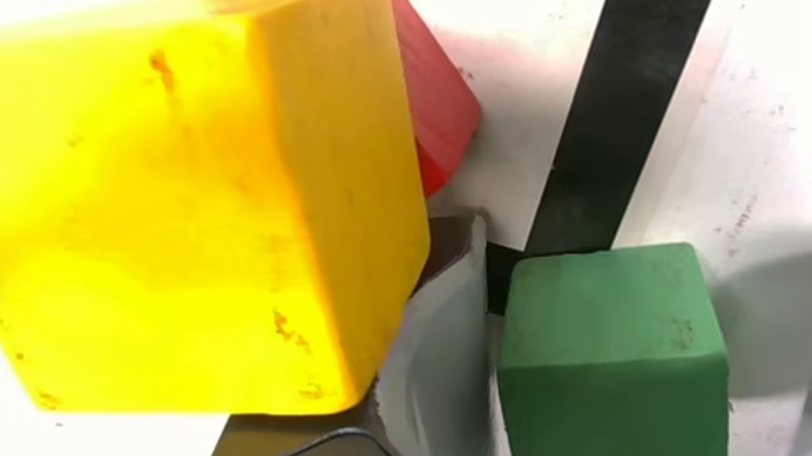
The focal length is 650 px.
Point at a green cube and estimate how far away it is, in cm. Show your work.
Pixel: (615, 363)
Endpoints: (497, 364), (726, 364)
Size in pixels = 726 - 497 = 229 px
True size ≈ 3.9 cm
Distance from the camera = focal length × true size / size in pixels = 650 × 3.9 / 229 = 11.1 cm
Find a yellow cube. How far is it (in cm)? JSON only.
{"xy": [185, 194], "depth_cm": 5.7}
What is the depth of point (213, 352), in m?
0.067
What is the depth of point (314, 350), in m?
0.066
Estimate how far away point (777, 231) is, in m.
0.137
